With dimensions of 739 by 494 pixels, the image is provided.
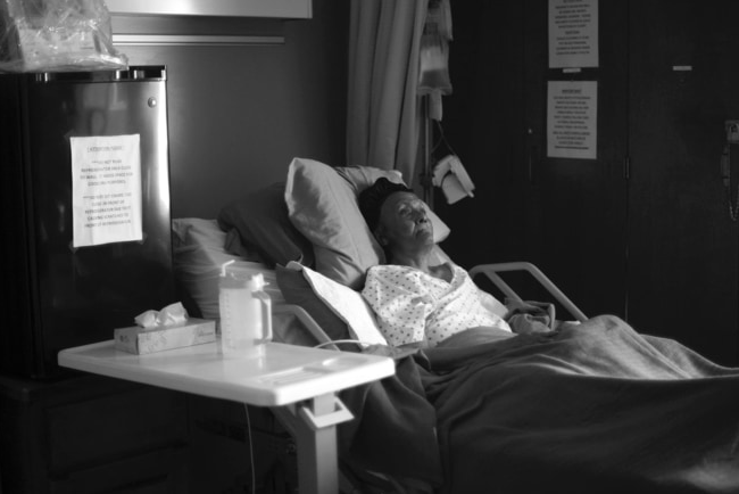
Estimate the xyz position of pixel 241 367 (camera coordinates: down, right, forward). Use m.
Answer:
(0.25, -0.26, 2.31)

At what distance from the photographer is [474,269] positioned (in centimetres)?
373

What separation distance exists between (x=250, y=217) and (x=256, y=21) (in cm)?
86

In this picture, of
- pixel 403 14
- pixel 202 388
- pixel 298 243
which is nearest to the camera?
pixel 202 388

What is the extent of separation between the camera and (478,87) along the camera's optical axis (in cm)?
446

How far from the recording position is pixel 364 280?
3.28 m

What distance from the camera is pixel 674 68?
152 inches

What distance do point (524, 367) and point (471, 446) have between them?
235mm

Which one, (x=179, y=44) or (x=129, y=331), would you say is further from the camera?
(x=179, y=44)

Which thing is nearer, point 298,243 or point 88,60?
point 88,60

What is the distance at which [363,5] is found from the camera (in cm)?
398

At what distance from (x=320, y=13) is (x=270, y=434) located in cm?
168

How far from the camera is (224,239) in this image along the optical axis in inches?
128

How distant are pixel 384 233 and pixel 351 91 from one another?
0.79m

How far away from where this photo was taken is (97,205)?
2693 mm

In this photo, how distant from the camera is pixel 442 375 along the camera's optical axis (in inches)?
113

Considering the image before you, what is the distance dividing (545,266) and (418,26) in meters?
1.07

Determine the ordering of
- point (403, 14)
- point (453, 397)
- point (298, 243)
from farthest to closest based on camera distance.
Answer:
point (403, 14)
point (298, 243)
point (453, 397)

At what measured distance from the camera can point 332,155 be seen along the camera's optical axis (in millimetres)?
4174

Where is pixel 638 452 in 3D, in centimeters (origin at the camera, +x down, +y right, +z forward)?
(42, 55, 229)

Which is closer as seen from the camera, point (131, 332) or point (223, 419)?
point (131, 332)

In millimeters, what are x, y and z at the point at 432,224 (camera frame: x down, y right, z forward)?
(-73, 207, 3655)

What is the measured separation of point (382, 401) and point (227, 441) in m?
1.09
